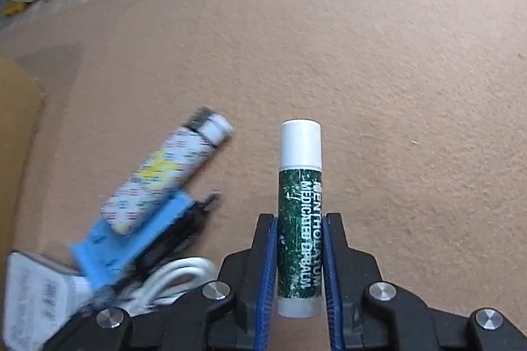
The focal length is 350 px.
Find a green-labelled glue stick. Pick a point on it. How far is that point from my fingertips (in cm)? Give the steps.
Where the fingertips would meet: at (301, 231), depth ≈ 12.9 cm
Green-labelled glue stick: at (301, 136), depth ≈ 12.8 cm
Ahead = object depth − fingertip depth = 12.8 − 12.9 = -0.1 cm
Right of the fingertips ≈ 0.0 cm
Down from the fingertips ≈ -3.6 cm
Total distance = √(ahead² + right² + down²) = √((-0.1)² + 0.0² + (-3.6)²) = 3.6 cm
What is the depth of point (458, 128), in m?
0.17
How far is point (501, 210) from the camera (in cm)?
14.6
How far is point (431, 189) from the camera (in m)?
0.16
